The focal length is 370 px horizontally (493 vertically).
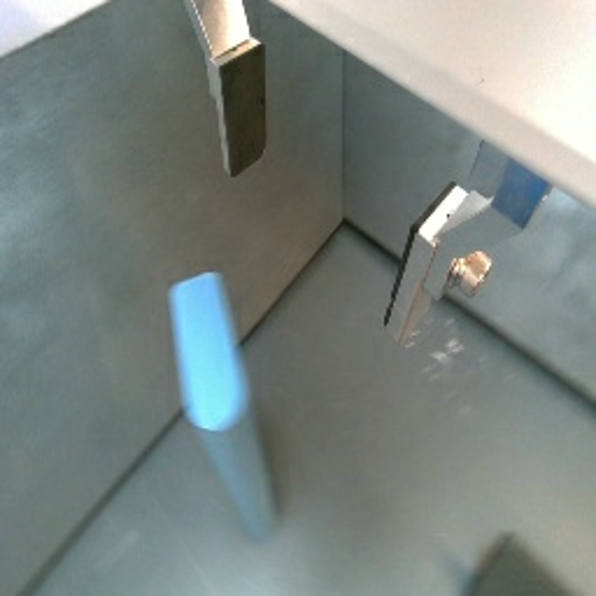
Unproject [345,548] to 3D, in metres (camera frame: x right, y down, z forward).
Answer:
(0.036, 0.122, 0.239)

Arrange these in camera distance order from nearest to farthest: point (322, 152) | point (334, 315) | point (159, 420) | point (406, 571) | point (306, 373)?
point (406, 571), point (159, 420), point (306, 373), point (334, 315), point (322, 152)

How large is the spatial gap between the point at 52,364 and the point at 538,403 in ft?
1.15

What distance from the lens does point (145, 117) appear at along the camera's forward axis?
0.874 ft

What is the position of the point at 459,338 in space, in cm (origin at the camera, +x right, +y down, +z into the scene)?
(14.2, 2.4, 30.6)

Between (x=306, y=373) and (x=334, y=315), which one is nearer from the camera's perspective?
(x=306, y=373)

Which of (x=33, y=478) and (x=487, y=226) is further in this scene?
(x=33, y=478)

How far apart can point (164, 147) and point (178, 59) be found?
0.05m

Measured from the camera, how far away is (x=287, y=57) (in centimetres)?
32.8

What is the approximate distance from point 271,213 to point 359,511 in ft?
0.63

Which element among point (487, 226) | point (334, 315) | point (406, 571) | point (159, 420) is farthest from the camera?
point (334, 315)

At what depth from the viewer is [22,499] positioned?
228mm

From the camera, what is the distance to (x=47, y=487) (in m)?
0.23

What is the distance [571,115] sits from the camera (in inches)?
2.28

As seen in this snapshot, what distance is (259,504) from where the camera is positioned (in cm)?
19.7

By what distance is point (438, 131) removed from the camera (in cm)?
31.1

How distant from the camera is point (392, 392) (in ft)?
0.94

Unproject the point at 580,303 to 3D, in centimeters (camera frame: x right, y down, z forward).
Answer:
(21.6, 0.2, 26.9)

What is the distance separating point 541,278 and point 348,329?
153 millimetres

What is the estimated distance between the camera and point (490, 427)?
0.889 ft

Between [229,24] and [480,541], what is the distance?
0.26 metres

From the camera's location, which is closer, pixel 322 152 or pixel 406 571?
pixel 406 571

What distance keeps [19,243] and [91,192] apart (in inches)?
1.95
